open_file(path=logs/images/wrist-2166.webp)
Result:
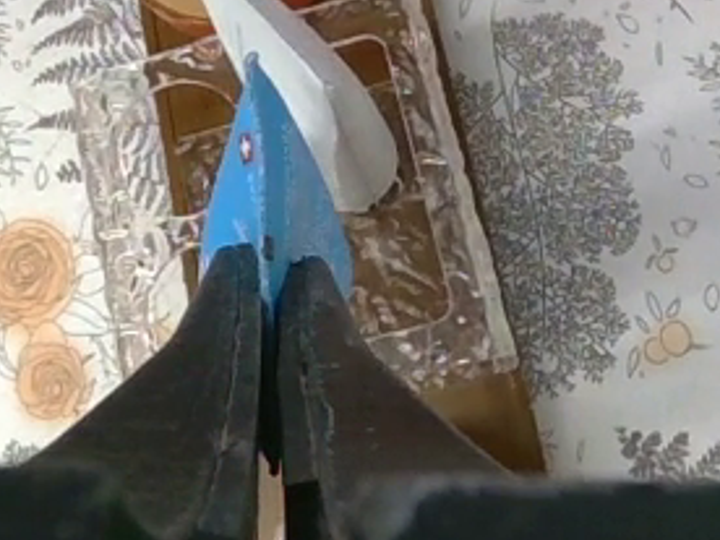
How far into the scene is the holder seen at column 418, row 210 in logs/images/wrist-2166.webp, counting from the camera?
The estimated depth of the holder seen at column 418, row 210 in logs/images/wrist-2166.webp from the camera is 28.5 cm.
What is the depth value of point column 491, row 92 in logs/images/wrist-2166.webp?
The range from the camera to point column 491, row 92 in logs/images/wrist-2166.webp is 39.6 cm.
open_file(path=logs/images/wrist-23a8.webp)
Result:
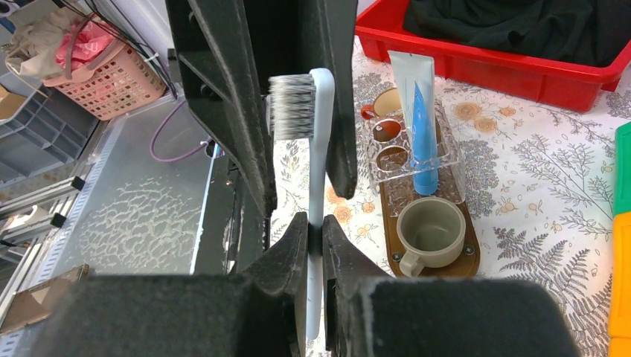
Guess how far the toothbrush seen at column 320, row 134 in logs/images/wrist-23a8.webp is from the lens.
The camera is separated from the toothbrush seen at column 320, row 134 in logs/images/wrist-23a8.webp by 10.0 cm.
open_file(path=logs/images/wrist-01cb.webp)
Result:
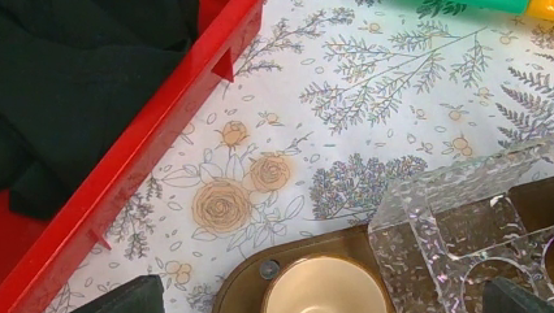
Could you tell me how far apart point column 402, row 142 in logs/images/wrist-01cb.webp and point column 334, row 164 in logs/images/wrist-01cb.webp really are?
In the real scene, point column 402, row 142 in logs/images/wrist-01cb.webp and point column 334, row 164 in logs/images/wrist-01cb.webp are separated by 5.4 cm, point to point.
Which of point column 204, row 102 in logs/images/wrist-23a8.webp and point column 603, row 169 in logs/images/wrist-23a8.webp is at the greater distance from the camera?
Of point column 204, row 102 in logs/images/wrist-23a8.webp and point column 603, row 169 in logs/images/wrist-23a8.webp, the more remote from the camera is point column 603, row 169 in logs/images/wrist-23a8.webp.
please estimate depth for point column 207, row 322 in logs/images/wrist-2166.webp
The z-distance from the camera to point column 207, row 322 in logs/images/wrist-2166.webp is 11.6 cm.
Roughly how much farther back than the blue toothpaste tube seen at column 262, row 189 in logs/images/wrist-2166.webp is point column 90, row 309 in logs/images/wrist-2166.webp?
Relative to the blue toothpaste tube seen at column 262, row 189 in logs/images/wrist-2166.webp, point column 90, row 309 in logs/images/wrist-2166.webp is further back by 27.9 cm.
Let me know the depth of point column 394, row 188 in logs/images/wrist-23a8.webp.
Point column 394, row 188 in logs/images/wrist-23a8.webp is at a depth of 42.6 cm.
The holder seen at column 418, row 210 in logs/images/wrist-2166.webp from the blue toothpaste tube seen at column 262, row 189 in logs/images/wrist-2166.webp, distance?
Between the holder seen at column 418, row 210 in logs/images/wrist-2166.webp and the blue toothpaste tube seen at column 262, row 189 in logs/images/wrist-2166.webp, the distance is 16.1 cm.
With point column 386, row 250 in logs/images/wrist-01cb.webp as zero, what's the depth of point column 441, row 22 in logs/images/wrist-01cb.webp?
Along the optical axis, point column 441, row 22 in logs/images/wrist-01cb.webp lies beyond point column 386, row 250 in logs/images/wrist-01cb.webp by 11.9 cm.
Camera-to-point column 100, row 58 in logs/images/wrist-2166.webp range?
Relative to the camera, point column 100, row 58 in logs/images/wrist-2166.webp sits at a depth of 41.7 cm.
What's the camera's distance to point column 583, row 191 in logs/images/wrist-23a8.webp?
Looking through the camera, point column 583, row 191 in logs/images/wrist-23a8.webp is about 36.8 cm away.
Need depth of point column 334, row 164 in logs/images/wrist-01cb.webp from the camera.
Point column 334, row 164 in logs/images/wrist-01cb.webp appears at a camera distance of 39.5 cm.
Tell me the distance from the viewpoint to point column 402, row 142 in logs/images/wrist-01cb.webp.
Point column 402, row 142 in logs/images/wrist-01cb.webp is at a depth of 40.4 cm.
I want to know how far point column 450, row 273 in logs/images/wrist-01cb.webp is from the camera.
Seen from the camera, point column 450, row 273 in logs/images/wrist-01cb.webp lies at a depth of 25.1 cm.
